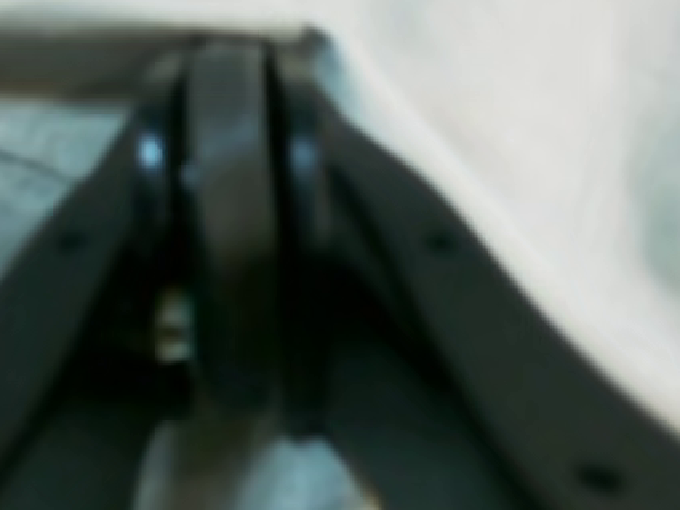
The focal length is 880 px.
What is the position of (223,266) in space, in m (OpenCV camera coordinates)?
(-0.012, 0.001, 0.090)

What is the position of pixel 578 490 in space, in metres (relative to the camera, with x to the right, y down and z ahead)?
(0.015, 0.015, 0.060)

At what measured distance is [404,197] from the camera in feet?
0.30

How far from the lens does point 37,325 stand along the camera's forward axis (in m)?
0.07

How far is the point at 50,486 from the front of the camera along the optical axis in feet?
0.22

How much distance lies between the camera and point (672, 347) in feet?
0.44

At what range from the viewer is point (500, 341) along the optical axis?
0.07 m

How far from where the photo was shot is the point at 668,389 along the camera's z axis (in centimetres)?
13.5

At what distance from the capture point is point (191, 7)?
0.355 ft

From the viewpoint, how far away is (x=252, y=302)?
93 mm

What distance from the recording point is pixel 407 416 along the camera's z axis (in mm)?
80
